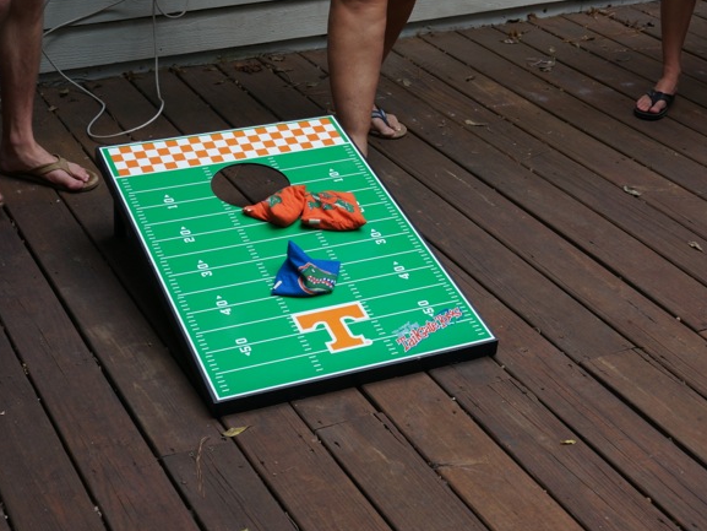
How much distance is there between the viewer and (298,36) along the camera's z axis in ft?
13.5

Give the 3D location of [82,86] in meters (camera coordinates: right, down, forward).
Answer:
(-0.88, -0.58, 3.80)

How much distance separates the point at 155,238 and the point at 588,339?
3.28 ft

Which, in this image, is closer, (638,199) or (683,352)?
(683,352)

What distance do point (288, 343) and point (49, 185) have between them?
1.07 m

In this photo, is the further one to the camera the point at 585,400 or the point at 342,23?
the point at 342,23

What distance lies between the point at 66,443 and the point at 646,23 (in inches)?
125

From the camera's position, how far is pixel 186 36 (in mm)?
3942

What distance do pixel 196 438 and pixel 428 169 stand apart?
1370 millimetres

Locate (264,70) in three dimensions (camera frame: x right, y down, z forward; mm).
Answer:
(-305, -664, 3982)

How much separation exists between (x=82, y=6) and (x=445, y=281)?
1.76 metres

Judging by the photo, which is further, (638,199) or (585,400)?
(638,199)

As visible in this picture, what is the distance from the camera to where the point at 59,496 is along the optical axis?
2.08 m

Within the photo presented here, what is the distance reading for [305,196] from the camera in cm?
275

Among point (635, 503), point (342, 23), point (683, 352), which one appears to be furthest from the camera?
point (342, 23)

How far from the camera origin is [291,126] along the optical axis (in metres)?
3.02

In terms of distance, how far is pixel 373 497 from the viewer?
212cm

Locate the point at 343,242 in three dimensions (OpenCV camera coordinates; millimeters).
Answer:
(-23, -54, 2701)

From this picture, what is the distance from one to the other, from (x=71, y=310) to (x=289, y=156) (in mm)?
681

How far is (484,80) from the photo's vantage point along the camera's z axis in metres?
4.01

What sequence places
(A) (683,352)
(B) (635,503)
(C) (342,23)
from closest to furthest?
(B) (635,503) → (A) (683,352) → (C) (342,23)

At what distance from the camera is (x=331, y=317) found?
249 centimetres

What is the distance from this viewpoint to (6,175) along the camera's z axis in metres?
3.19
